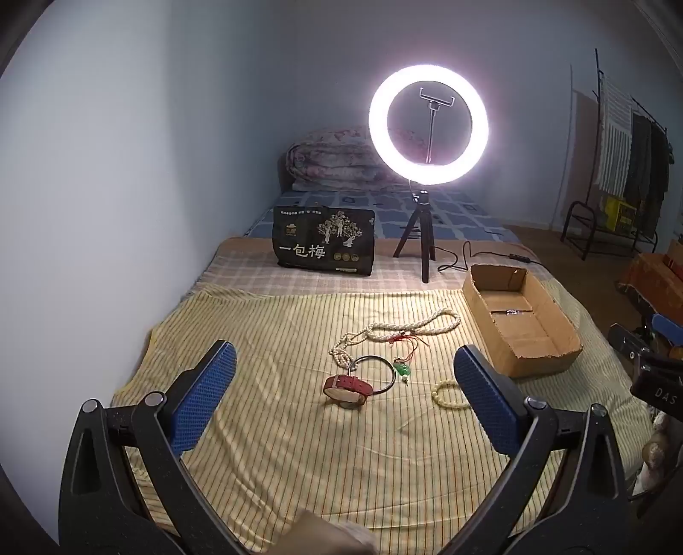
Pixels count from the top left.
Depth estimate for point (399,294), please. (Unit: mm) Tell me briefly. Depth: 529 millimeters.
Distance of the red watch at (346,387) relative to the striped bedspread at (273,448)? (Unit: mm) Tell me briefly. 125 millimeters
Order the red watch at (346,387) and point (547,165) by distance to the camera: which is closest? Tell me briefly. I'd say the red watch at (346,387).
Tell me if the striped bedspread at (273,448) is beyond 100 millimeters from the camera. Yes.
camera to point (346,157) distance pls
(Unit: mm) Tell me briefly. 1217 millimeters or so.
